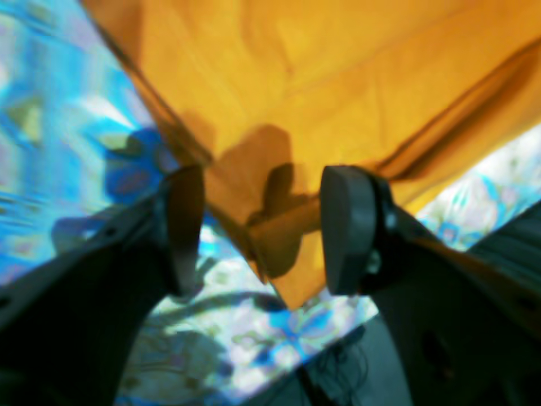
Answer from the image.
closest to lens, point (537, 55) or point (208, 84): point (208, 84)
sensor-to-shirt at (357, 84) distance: 5.9 inches
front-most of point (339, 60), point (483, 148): point (339, 60)
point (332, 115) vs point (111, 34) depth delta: 1.3 inches
